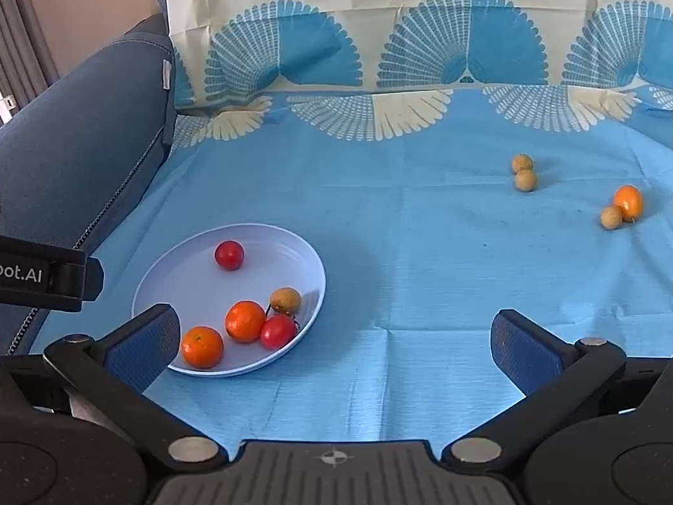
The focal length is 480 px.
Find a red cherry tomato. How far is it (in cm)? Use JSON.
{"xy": [278, 330], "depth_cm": 40.3}
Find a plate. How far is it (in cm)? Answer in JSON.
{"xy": [186, 278], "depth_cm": 49.2}
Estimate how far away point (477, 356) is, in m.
0.378
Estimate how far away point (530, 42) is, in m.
0.678
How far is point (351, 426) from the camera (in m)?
0.346
